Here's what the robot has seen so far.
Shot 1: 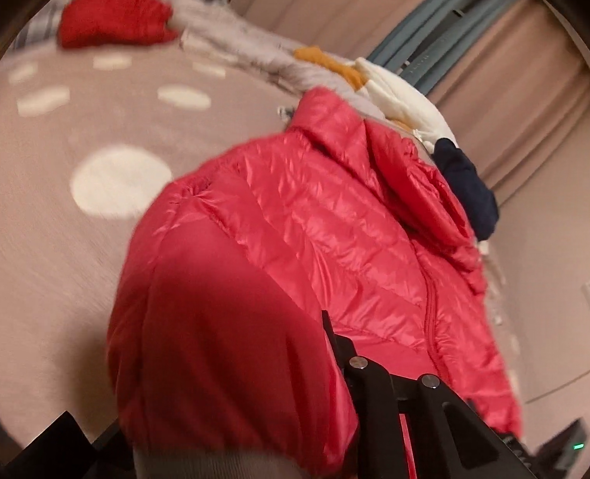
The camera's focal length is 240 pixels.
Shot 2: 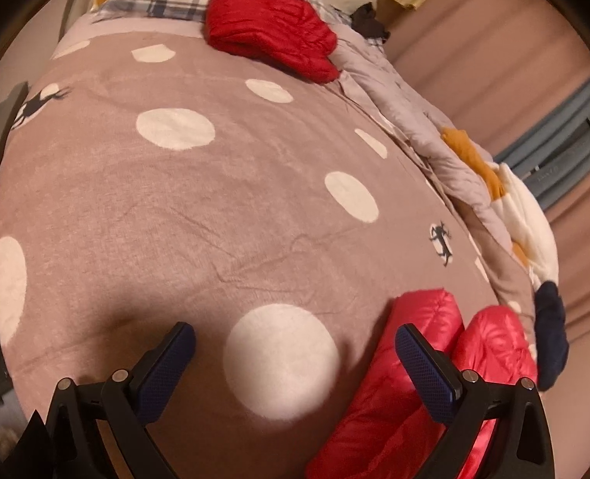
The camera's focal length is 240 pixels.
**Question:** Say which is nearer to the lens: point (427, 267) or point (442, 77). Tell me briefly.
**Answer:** It looks like point (427, 267) is nearer.

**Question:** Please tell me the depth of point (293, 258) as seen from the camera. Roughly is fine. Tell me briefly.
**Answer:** About 148 mm.

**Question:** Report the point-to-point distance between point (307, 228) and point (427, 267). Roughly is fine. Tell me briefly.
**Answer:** I get 164 mm.

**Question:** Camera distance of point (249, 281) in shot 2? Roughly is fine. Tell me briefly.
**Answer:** Approximately 125 mm.

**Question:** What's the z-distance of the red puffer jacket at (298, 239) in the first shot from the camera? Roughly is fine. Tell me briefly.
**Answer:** 153 mm or so.

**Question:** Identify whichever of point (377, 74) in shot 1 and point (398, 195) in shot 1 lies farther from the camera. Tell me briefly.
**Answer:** The more distant is point (377, 74) in shot 1.

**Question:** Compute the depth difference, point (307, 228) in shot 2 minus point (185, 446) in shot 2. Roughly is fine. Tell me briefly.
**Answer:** Point (307, 228) in shot 2 sits 103 mm further back.

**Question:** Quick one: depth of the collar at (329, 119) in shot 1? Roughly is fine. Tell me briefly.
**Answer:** 256 mm.

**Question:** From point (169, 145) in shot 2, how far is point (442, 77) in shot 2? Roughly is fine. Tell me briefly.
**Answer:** Just about 1436 mm.

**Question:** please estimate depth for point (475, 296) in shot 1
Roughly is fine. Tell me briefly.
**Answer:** Close to 287 mm.

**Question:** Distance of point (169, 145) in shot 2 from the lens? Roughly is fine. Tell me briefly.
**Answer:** The depth is 144 mm.

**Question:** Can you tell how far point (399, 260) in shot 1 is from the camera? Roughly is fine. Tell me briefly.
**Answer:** That's 203 mm.

